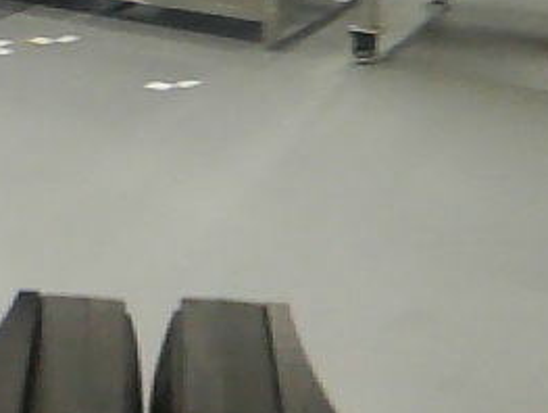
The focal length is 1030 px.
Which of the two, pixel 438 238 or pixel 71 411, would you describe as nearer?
pixel 71 411

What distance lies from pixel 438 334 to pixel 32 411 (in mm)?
1673

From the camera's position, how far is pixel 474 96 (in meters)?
2.636

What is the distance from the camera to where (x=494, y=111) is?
2570 millimetres

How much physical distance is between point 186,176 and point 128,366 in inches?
82.78

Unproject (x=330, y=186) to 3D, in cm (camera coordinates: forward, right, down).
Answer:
(218.5, 11.5, -4.2)

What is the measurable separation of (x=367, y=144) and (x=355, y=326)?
72.0 centimetres

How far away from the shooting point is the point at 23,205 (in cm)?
206.3

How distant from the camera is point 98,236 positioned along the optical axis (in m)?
1.960

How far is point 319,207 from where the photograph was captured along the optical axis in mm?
2098

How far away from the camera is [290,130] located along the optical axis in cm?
243.8

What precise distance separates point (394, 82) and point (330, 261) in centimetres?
92.7

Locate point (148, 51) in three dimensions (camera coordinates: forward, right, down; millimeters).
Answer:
(2909, -353, -443)

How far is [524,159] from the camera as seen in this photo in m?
2.329

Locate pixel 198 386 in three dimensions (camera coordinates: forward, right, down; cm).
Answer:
(10.0, -0.7, 1.7)

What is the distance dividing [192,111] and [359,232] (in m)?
0.687

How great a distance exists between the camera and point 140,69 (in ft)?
9.135

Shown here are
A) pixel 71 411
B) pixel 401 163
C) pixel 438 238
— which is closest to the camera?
pixel 71 411

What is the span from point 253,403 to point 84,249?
1.853m

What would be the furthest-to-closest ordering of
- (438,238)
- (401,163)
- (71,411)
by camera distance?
(401,163) > (438,238) > (71,411)

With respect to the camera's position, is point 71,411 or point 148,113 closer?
point 71,411

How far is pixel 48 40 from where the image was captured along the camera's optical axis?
117.97 inches
